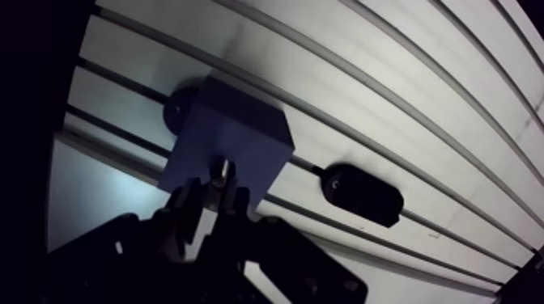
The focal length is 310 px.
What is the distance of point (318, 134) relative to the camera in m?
0.283

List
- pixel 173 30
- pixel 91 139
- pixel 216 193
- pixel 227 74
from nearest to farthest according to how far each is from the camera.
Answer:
pixel 216 193 < pixel 173 30 < pixel 227 74 < pixel 91 139

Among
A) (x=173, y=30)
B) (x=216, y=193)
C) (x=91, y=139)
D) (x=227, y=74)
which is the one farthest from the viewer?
(x=91, y=139)

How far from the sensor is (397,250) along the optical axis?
1.233 ft

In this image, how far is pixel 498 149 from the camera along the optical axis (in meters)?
0.302

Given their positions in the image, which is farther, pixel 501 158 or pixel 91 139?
pixel 501 158

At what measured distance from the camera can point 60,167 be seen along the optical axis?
0.270m

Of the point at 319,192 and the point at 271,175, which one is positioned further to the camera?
the point at 319,192

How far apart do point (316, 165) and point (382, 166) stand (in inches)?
2.78

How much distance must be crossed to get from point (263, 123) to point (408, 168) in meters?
0.185

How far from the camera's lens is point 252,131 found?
20.5 cm

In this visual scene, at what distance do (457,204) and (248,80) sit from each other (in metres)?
0.298

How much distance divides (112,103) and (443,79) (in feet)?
1.034

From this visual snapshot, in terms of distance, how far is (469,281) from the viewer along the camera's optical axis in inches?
17.48

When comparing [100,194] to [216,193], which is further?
[100,194]

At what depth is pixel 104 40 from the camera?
0.226 meters

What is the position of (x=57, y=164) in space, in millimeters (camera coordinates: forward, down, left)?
(268, 4, 220)

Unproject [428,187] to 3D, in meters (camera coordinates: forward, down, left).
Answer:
(0.323, 0.032, -0.184)

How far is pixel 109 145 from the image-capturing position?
0.912 ft

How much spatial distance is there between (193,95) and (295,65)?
89 mm

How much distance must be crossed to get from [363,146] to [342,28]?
116 millimetres

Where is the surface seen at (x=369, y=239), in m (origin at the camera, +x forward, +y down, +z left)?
(0.360, 0.098, -0.124)

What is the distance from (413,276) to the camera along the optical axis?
0.394 m
